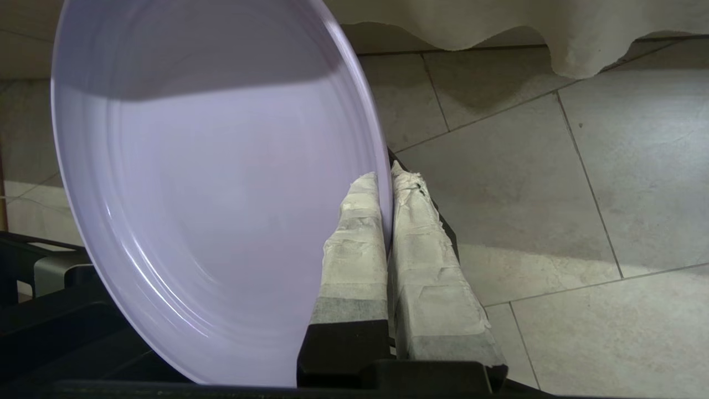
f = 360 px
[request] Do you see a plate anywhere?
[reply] Yes
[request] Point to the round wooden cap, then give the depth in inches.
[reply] I can't find the round wooden cap in this picture.
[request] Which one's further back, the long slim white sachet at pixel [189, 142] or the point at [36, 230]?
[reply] I don't see any long slim white sachet in this image.
